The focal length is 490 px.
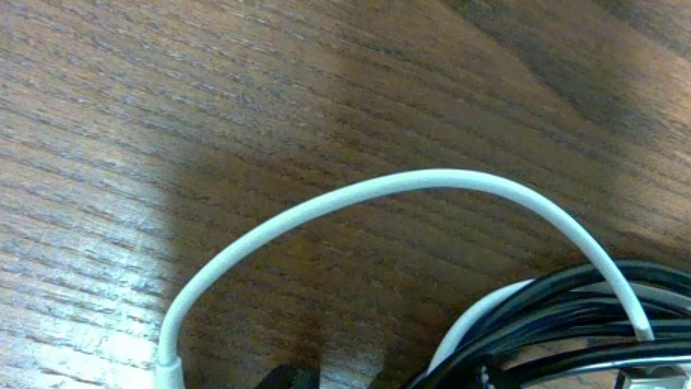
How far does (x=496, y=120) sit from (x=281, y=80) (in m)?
0.04

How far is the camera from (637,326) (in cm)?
9.2

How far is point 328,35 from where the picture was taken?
0.09 meters

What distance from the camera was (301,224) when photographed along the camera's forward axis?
0.09 metres

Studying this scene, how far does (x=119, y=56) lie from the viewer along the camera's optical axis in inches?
3.52

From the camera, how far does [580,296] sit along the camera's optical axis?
0.10 meters

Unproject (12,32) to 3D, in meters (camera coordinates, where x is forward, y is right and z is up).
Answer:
(0.088, -0.055, 0.027)

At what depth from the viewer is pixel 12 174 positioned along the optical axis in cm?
9.0

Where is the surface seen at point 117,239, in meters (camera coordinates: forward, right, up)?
(0.093, -0.041, -0.008)

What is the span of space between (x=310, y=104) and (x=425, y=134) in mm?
23

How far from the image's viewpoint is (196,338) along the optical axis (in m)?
0.10

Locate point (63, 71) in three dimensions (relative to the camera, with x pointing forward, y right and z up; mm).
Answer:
(89, -48, 21)

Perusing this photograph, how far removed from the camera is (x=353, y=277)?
0.316 ft

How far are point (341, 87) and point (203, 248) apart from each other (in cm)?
4.0

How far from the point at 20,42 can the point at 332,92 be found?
2.08 inches

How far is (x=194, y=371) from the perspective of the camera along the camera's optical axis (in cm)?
9.6

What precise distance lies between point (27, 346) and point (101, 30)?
59 mm

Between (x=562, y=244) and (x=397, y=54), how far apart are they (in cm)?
5.1
